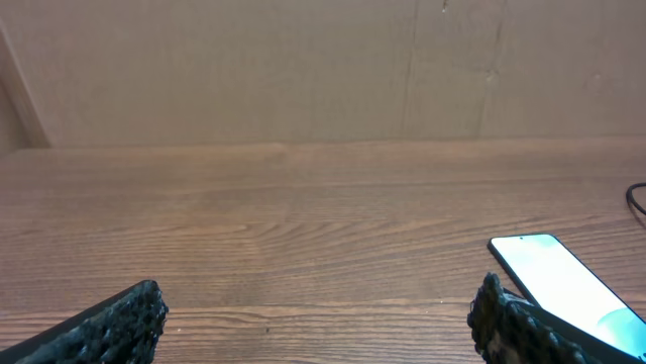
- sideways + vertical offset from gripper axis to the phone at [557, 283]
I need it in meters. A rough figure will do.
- right: 0.22 m, down: 0.15 m
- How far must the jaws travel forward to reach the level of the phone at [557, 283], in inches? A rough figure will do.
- 6 in
